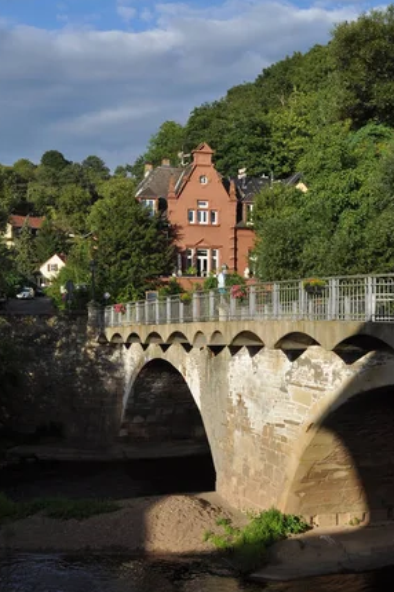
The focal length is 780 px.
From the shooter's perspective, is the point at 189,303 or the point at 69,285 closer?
the point at 189,303

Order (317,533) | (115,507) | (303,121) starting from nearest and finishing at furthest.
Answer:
(317,533) < (115,507) < (303,121)

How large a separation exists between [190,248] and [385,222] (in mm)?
31642

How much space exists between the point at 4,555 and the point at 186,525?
5514 mm

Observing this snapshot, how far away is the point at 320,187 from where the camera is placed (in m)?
37.6

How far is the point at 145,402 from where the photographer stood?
4233 centimetres

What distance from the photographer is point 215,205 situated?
6076 centimetres

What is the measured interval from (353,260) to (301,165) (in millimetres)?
10756

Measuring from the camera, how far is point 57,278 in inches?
2443

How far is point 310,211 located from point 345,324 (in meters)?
20.6

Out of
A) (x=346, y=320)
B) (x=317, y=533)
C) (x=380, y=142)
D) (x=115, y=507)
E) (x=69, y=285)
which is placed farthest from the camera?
(x=69, y=285)

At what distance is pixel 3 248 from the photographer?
44665 millimetres

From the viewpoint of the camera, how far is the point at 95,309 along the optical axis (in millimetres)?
46086

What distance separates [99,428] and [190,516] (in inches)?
810

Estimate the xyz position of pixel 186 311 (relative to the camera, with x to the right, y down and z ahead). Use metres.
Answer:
(-0.39, 0.60, 29.77)

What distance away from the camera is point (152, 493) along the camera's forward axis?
3198 cm

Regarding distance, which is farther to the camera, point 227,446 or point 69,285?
point 69,285

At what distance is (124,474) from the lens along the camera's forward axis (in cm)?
3643

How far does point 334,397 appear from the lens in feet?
62.7

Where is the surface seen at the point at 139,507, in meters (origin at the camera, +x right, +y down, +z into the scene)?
(-1.91, 7.06, 26.21)

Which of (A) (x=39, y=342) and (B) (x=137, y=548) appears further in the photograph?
(A) (x=39, y=342)

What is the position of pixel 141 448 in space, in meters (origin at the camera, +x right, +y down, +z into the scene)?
(-2.98, 8.15, 42.02)

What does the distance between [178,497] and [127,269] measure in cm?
3031
